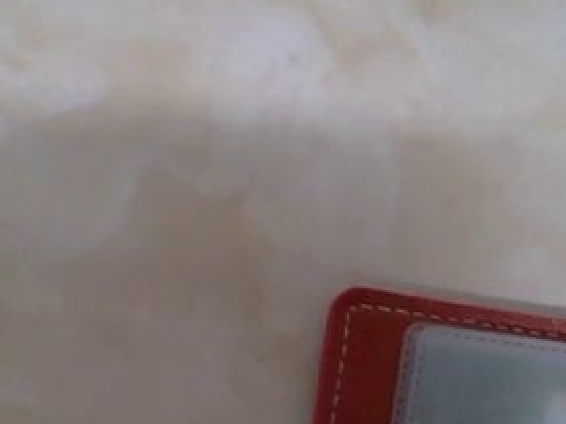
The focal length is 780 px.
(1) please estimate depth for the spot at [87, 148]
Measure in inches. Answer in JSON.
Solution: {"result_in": 5.5}
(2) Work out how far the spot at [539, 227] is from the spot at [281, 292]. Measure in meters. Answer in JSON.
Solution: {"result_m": 0.048}
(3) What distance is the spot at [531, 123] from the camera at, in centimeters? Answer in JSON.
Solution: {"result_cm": 14.7}
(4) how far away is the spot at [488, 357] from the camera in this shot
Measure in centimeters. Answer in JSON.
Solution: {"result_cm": 14.0}
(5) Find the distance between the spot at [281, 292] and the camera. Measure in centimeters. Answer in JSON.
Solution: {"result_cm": 14.0}
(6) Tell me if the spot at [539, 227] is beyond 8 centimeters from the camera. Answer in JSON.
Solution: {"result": true}
